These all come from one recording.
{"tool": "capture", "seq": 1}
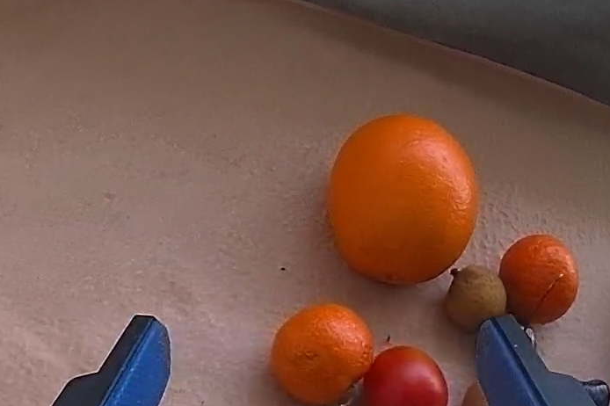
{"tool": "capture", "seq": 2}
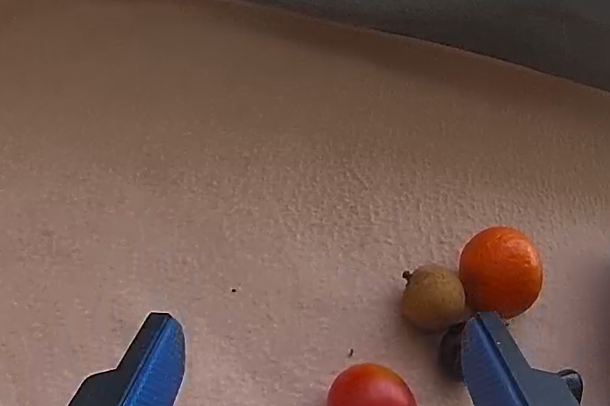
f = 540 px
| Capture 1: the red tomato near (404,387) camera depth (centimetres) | 17.7 |
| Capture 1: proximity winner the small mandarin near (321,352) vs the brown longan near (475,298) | small mandarin |
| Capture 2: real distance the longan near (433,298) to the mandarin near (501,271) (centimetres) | 3.2 |
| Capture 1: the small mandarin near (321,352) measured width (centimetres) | 3.3 |
